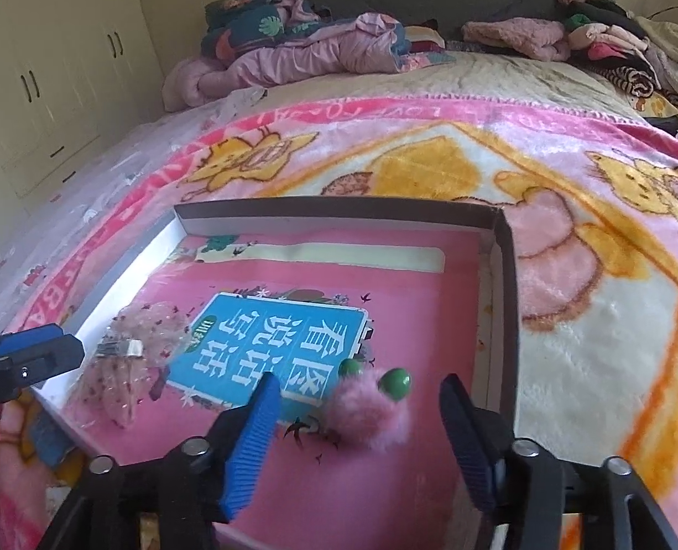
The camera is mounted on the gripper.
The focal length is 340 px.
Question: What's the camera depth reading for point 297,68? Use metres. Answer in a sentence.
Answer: The camera is 1.106 m from point 297,68.

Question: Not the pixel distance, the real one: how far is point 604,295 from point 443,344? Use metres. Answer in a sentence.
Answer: My estimate is 0.123 m.

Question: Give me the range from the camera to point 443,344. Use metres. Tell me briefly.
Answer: Roughly 0.184 m.

